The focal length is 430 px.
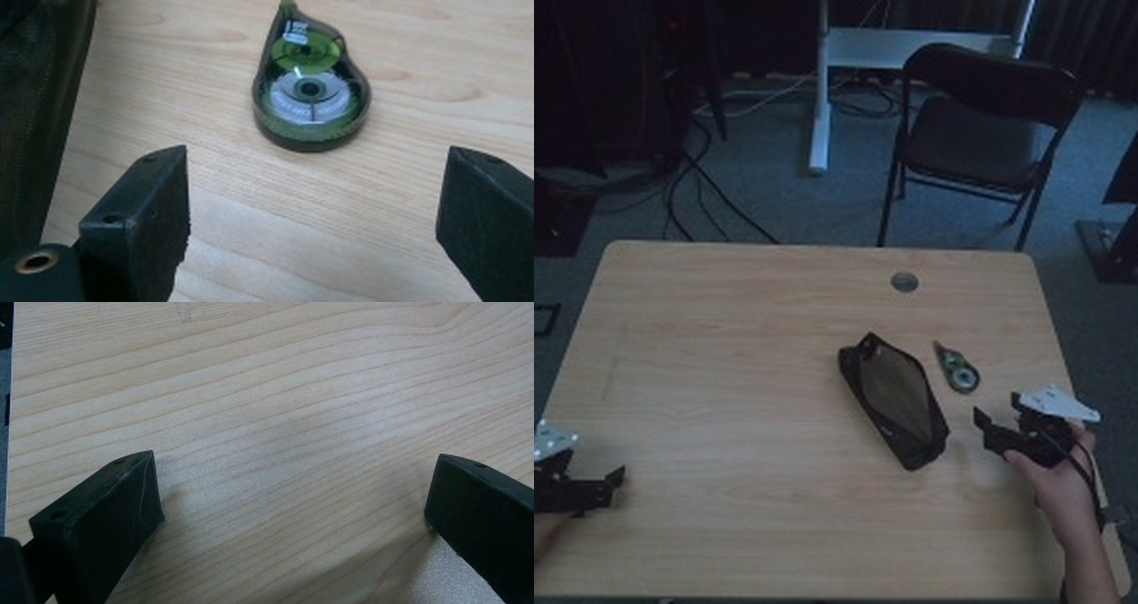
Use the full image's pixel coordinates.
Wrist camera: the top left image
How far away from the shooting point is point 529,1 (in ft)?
0.791

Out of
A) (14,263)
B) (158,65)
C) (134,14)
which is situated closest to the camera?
(14,263)

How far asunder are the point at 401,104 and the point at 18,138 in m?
0.149

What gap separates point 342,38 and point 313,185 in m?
0.079

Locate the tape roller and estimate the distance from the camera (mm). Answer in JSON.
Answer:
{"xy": [311, 85], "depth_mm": 178}

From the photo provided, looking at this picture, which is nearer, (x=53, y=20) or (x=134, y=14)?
(x=53, y=20)

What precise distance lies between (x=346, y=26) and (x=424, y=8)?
0.048 meters

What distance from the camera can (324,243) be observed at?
146 mm

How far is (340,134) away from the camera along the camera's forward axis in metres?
0.167

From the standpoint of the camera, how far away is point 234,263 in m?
0.143

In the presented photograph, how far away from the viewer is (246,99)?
195 mm

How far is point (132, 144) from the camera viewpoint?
0.179m

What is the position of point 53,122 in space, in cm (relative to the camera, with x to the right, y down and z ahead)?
(-7.4, -1.0, 15.0)

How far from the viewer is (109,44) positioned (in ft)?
0.735

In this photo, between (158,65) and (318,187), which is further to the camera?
(158,65)

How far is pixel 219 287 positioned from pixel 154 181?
0.067 meters

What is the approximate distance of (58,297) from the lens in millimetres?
59

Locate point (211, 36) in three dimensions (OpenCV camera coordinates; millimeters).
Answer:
(-29, -60, 226)
